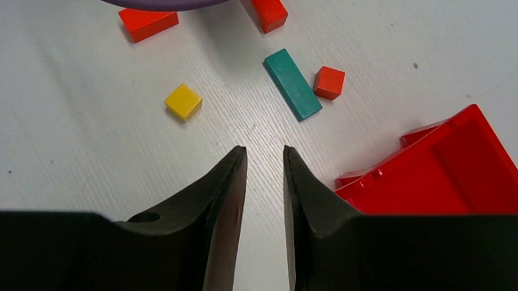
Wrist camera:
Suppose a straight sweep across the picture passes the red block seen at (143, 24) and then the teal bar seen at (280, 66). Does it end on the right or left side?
right

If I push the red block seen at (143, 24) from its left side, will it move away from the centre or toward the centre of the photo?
toward the centre

